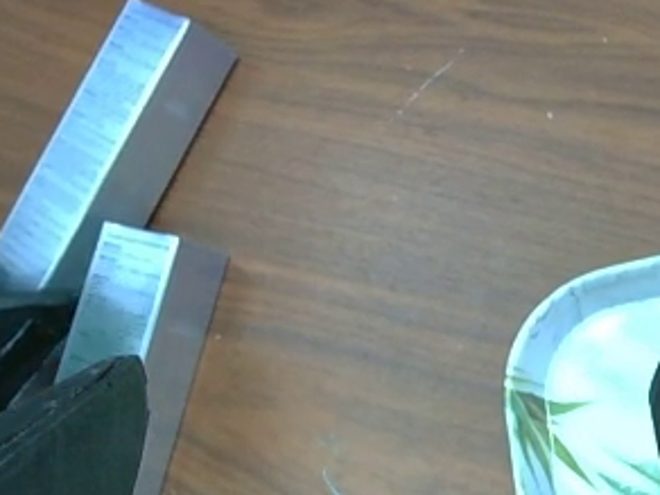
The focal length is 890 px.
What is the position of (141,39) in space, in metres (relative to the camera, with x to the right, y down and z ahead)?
(-0.087, -0.097, 0.424)

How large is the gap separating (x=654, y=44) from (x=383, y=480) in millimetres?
204

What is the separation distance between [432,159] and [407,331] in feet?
0.24

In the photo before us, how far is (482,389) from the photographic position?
343 millimetres

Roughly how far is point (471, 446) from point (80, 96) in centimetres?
24.6

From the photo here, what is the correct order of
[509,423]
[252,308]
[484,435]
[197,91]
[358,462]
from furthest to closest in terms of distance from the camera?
[197,91] → [252,308] → [358,462] → [484,435] → [509,423]

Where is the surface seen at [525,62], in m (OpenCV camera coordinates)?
(0.082, -0.077, 0.367)

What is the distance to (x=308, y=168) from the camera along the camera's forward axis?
0.41 meters

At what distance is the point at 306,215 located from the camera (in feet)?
1.31

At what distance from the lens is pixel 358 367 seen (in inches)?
14.61

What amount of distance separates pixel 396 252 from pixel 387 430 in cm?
7.4

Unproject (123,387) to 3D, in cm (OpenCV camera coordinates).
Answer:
(-3.2, 2.2, 14.1)

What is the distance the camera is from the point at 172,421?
0.40m

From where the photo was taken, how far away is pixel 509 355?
0.32 meters

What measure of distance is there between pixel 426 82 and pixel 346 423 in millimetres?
150

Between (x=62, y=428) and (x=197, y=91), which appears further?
(x=197, y=91)

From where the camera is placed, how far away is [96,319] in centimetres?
39.4

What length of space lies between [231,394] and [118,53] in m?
0.17

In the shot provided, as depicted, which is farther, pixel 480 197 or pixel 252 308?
pixel 252 308

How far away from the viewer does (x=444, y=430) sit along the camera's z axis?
0.35 metres

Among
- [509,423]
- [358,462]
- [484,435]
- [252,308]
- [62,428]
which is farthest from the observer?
[252,308]

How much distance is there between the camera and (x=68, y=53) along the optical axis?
0.50 meters
